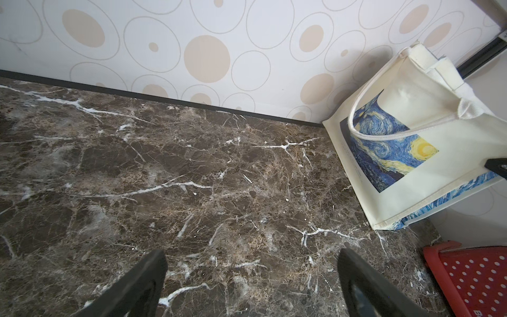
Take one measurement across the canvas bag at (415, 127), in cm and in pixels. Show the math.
True size ≈ 33.7 cm
Edges: (385, 64), (453, 203)
Size in the image = √((453 − 385)² + (203 − 64)²) = 155 px
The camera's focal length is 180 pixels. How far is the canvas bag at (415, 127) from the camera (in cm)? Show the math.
Distance from the camera = focal length × true size ÷ size in the image = 180 × 33.7 ÷ 155 = 39.1 cm
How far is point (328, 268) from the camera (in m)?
0.36
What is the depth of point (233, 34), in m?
0.38
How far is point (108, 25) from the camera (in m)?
0.33
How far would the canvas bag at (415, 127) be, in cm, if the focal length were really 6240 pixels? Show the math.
Distance from the camera = focal length × true size ÷ size in the image = 6240 × 33.7 ÷ 155 = 1356.7 cm
